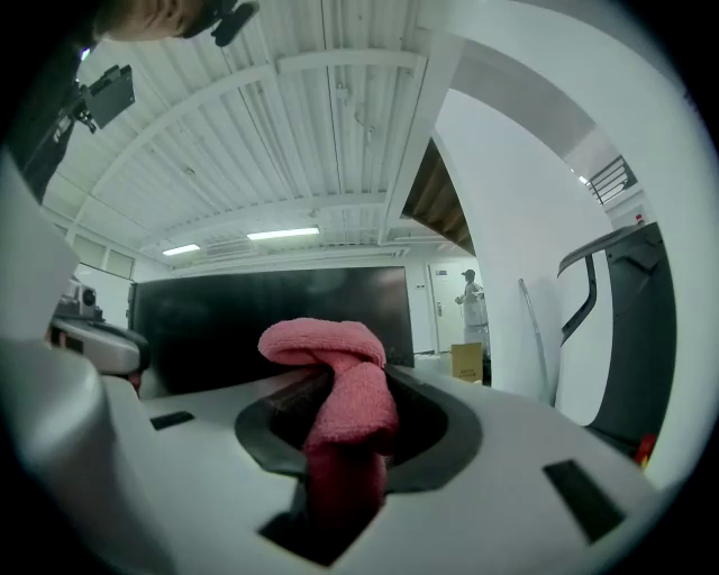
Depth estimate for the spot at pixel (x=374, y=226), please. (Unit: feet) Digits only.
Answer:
10.3
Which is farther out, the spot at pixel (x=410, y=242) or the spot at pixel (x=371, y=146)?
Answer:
spot at pixel (x=410, y=242)
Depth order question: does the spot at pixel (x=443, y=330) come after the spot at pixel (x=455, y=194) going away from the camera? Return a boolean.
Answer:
true
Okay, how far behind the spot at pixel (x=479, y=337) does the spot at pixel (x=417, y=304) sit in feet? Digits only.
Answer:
5.9
